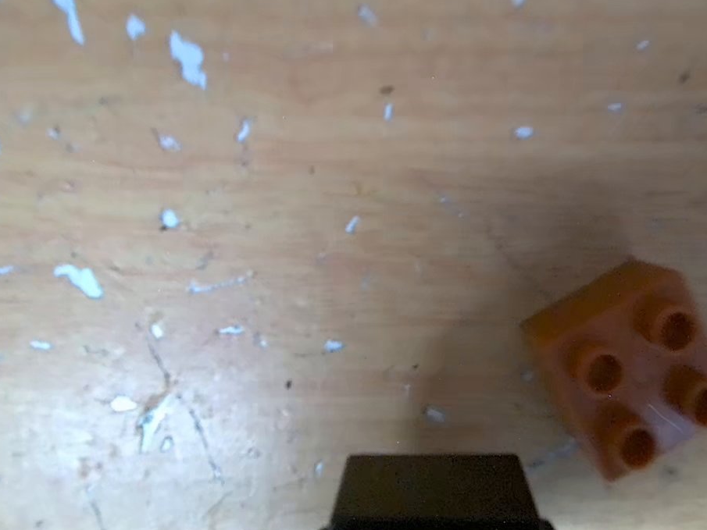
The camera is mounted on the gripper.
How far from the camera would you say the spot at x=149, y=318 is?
About 121 millimeters.
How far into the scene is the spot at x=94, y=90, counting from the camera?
About 115 millimeters.
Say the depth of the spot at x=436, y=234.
About 116 millimeters.
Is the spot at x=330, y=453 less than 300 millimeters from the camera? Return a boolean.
True
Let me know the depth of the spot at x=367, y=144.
About 114 millimeters.
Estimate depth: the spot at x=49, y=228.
About 119 millimeters.
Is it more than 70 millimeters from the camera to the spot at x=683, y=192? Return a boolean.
True
